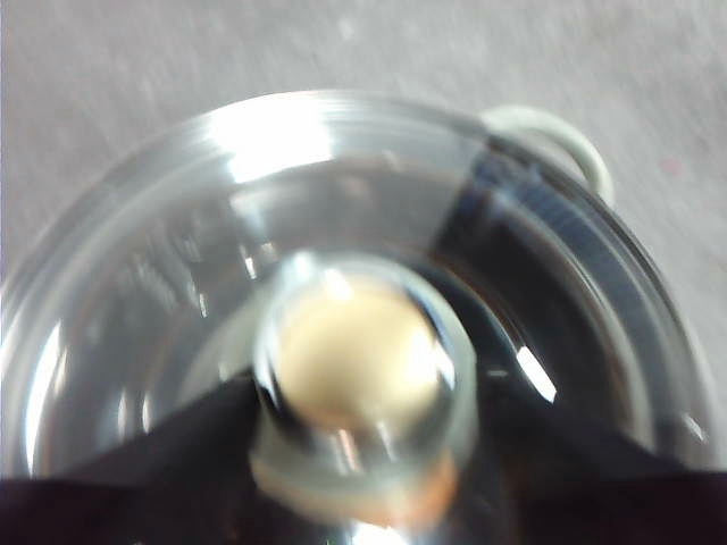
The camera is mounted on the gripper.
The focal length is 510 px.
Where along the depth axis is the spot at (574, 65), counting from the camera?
16.3 inches
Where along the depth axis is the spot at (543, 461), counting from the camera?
3.8 inches
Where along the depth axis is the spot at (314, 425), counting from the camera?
4.7 inches
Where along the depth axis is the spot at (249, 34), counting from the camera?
15.9 inches
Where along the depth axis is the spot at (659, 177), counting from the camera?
15.0 inches
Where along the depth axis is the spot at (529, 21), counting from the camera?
16.9 inches
